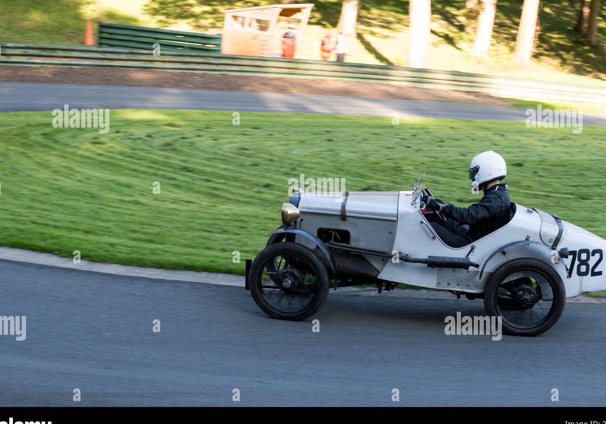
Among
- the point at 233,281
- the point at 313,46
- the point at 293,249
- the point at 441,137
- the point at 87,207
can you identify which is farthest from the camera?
the point at 313,46

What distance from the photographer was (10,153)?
506 inches

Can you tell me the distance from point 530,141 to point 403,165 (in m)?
4.48

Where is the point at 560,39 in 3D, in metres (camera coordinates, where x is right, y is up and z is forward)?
(14.39, 9.65, 41.36)

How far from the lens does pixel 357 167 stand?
13.2 metres

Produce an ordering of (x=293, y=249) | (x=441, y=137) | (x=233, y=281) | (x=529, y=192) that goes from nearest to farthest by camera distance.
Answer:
1. (x=293, y=249)
2. (x=233, y=281)
3. (x=529, y=192)
4. (x=441, y=137)

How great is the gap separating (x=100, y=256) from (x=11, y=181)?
3766mm

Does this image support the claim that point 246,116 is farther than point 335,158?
Yes

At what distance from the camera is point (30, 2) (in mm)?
32771

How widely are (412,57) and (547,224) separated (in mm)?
23188

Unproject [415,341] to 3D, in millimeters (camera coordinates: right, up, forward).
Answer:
(988, -1145, 6532)

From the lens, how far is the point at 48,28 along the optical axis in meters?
30.7

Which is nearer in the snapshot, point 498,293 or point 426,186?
point 498,293

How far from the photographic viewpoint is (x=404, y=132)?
16.7 m

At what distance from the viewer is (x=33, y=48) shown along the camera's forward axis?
72.8ft

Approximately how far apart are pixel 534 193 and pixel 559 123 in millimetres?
8172

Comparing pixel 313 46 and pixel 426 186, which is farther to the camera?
pixel 313 46

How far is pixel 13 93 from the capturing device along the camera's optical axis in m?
18.6

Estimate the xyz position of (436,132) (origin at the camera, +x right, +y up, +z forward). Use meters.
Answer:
(3.05, 1.81, 16.93)

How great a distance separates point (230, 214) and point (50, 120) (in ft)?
22.3

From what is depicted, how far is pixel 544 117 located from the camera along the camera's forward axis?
2115 cm

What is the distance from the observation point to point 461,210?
6.81 metres

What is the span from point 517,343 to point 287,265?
7.17 feet
